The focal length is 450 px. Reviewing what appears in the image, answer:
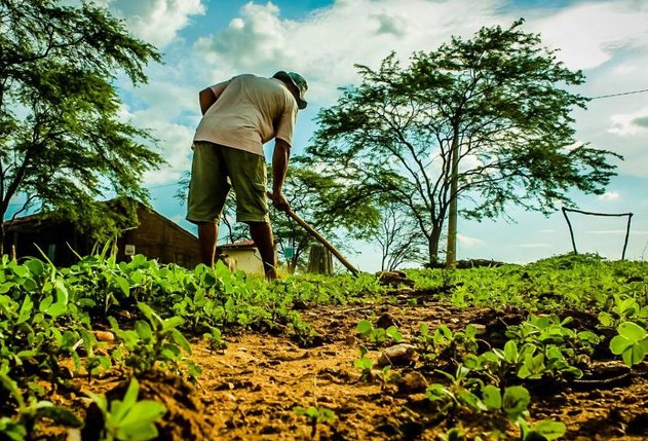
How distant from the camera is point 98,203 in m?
19.5

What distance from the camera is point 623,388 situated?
138 centimetres

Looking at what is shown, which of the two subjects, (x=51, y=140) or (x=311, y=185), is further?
(x=311, y=185)

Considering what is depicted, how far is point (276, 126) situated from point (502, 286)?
2921 millimetres

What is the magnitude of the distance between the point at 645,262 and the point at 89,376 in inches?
477

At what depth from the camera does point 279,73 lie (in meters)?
5.21

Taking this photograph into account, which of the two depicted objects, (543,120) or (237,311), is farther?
(543,120)

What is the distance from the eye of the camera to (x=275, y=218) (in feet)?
100

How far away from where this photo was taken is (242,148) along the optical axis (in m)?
4.49

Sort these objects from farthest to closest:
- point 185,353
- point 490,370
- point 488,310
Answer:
point 488,310 > point 185,353 > point 490,370

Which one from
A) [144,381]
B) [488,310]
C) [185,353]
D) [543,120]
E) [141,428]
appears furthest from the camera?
[543,120]

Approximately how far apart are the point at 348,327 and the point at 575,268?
24.7ft

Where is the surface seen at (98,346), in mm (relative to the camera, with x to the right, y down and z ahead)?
(-813, 454, 1569)

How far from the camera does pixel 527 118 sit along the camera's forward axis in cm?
2116

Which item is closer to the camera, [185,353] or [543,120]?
[185,353]

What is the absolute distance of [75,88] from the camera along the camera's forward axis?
675 inches

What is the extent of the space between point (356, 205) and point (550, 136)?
9.96m

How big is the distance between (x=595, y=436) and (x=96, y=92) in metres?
19.8

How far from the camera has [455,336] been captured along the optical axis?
1.67 m

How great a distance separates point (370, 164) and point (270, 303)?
71.7 feet

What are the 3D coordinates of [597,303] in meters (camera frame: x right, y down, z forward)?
(1.91, 0.59, 3.23)

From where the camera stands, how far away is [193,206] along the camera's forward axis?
4546mm

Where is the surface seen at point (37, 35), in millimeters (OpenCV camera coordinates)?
(-11438, -7373, 17588)
